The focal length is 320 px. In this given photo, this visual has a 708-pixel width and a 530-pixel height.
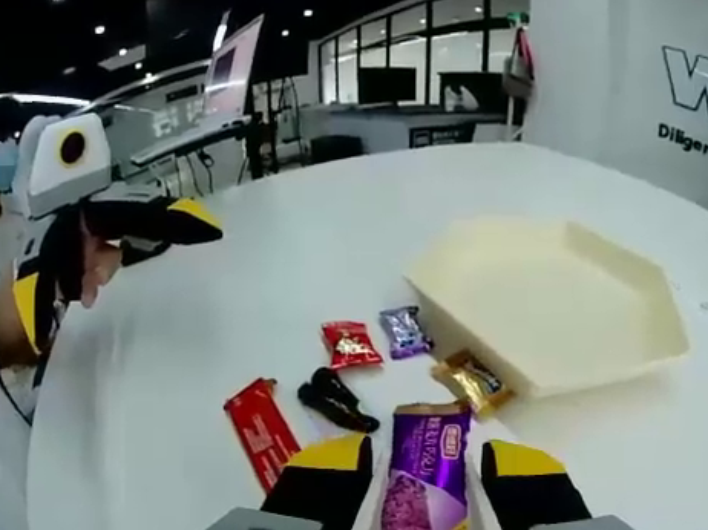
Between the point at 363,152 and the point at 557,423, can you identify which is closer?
the point at 557,423

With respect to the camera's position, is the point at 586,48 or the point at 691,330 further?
the point at 586,48

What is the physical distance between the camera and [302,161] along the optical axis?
389.0 centimetres

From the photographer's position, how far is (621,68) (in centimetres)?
144.0

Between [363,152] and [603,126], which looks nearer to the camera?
[603,126]

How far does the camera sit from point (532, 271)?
246 millimetres

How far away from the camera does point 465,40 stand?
3231 mm

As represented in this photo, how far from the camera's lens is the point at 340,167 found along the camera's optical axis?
2.124 feet

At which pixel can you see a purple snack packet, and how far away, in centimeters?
(428, 494), 8.4 centimeters

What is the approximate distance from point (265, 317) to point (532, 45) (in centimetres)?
288.6

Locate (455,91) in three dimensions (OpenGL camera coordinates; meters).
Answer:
(0.710, 1.361, -2.156)

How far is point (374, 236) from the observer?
346 mm

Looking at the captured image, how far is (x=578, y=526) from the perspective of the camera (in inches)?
1.47

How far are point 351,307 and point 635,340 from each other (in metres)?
0.211

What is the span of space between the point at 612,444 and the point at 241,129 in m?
0.769

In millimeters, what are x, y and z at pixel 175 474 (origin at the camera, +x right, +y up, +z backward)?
(-105, -107, -131)

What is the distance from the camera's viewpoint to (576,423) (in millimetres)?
127

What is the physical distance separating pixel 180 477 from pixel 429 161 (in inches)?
25.99

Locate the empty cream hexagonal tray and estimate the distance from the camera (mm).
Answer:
[553, 302], 209 mm
